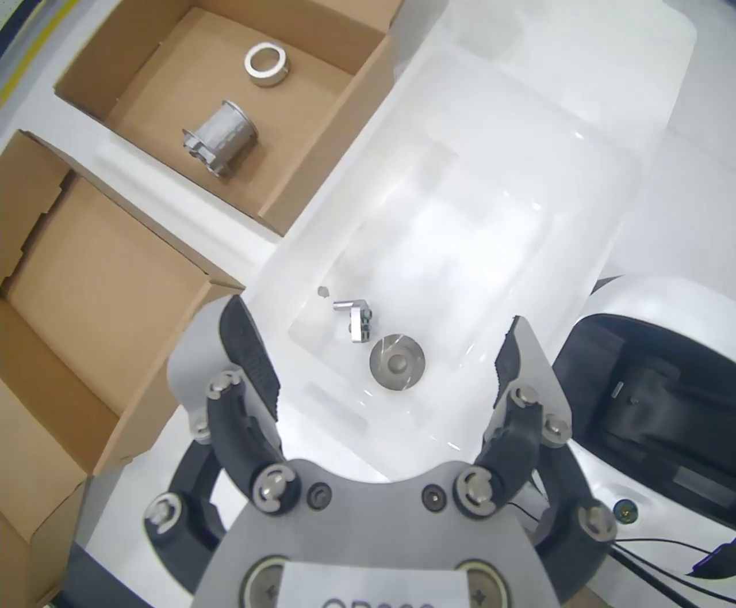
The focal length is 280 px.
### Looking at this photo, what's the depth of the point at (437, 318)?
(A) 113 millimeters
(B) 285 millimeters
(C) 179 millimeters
(B)

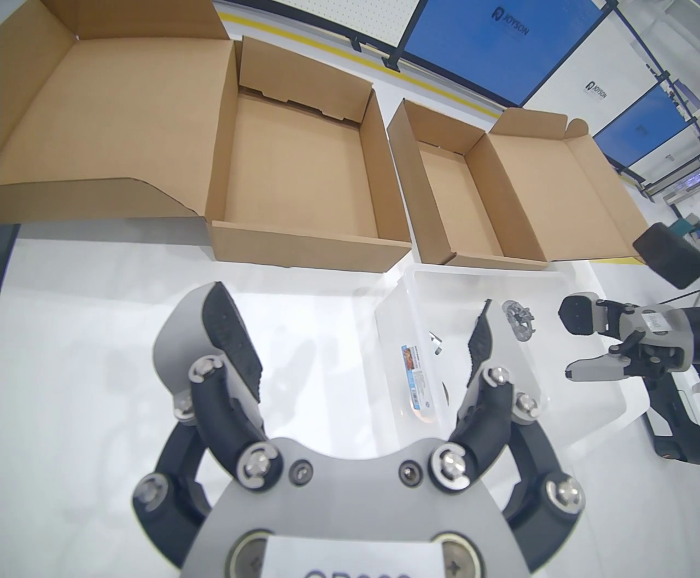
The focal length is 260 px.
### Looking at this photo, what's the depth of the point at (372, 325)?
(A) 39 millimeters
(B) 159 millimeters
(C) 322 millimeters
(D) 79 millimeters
(C)

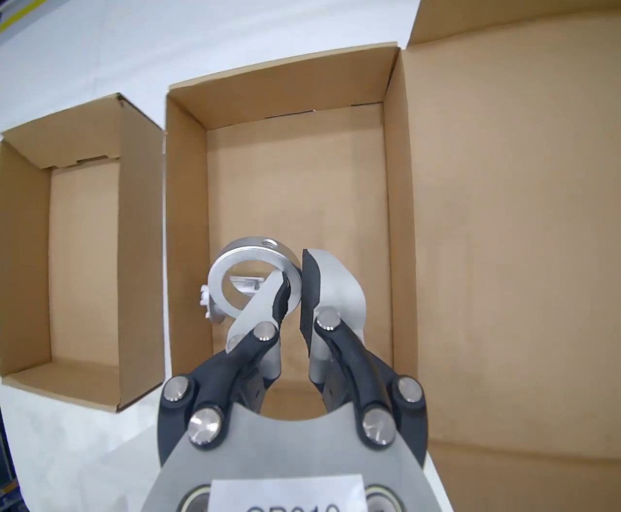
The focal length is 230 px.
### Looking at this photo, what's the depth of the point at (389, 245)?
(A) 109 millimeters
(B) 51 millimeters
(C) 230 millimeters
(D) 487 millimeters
(C)

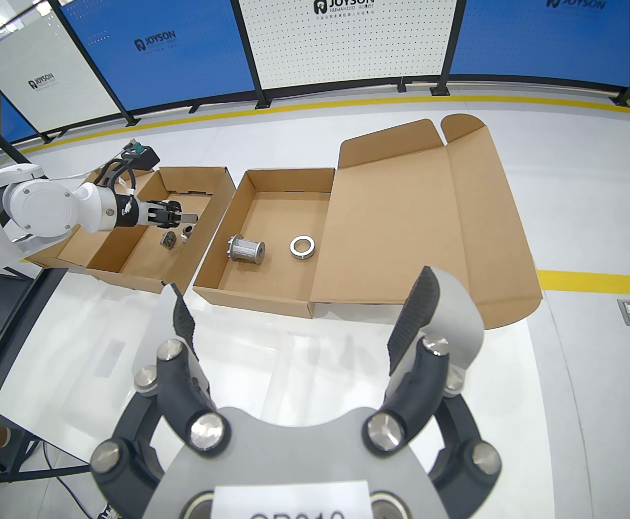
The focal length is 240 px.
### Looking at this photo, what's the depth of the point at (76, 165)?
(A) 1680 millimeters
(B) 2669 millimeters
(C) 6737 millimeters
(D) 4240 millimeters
(A)

